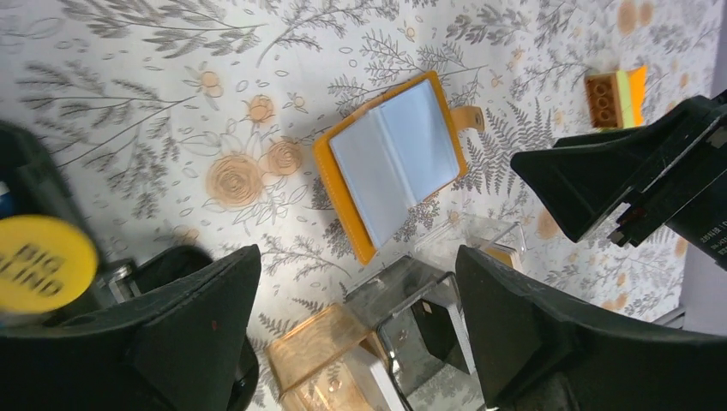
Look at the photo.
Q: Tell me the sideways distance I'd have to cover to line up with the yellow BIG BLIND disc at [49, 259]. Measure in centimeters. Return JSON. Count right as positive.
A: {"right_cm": -15.1}
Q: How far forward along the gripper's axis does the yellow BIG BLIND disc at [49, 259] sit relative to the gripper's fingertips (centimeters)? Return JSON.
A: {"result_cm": 1.3}
